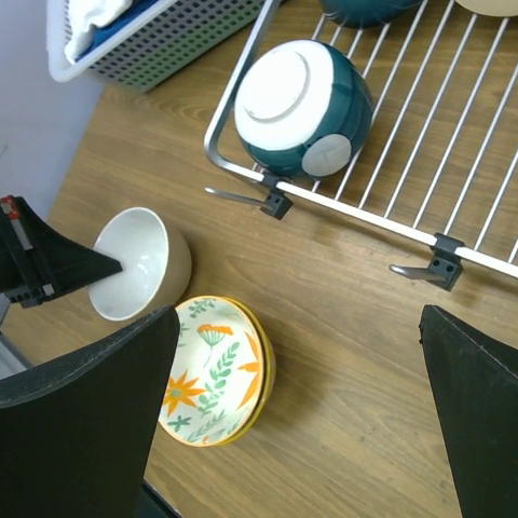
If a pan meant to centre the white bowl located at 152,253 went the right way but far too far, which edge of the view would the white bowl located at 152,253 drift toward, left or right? right
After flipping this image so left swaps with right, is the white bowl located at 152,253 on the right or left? right
